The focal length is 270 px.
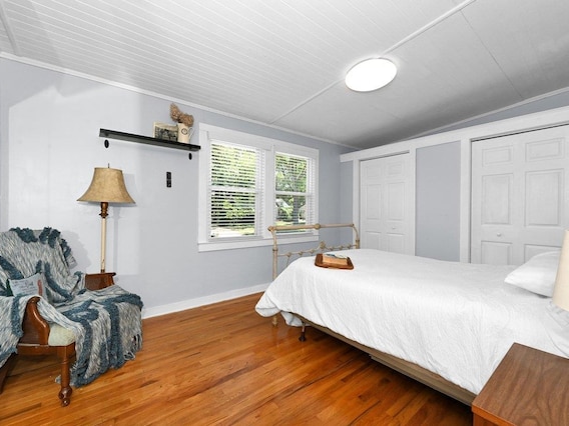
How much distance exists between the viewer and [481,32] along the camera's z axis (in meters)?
2.05

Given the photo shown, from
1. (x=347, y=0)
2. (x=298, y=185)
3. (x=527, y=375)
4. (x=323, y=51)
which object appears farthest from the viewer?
(x=298, y=185)

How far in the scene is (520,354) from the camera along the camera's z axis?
0.98m

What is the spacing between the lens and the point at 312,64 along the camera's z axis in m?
2.45

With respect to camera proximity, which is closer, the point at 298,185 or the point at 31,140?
the point at 31,140

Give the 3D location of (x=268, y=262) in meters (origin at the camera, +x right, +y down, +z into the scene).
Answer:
(-0.21, 0.72, 3.90)

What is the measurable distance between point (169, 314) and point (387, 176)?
138 inches

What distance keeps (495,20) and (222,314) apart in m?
3.56

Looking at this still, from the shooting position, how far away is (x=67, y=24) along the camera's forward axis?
1.99 meters

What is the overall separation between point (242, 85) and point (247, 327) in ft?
8.09

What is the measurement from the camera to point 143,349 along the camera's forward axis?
7.38ft

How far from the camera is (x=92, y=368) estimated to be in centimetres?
179

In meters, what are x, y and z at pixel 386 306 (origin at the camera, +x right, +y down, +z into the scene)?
(0.62, 0.57, 1.60)

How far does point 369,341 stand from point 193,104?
10.00 feet

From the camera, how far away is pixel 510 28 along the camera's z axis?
2.00m

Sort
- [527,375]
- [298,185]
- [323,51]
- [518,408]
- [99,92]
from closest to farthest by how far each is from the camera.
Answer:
[518,408], [527,375], [323,51], [99,92], [298,185]

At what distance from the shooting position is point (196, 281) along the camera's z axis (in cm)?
325

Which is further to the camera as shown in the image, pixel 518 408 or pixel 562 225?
pixel 562 225

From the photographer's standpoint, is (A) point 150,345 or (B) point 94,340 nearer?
(B) point 94,340

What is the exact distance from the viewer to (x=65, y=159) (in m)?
2.53

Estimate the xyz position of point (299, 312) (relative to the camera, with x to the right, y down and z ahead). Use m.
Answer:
(0.13, 0.82, 2.20)

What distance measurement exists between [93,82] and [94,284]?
1.89m

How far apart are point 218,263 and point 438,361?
2.64 meters
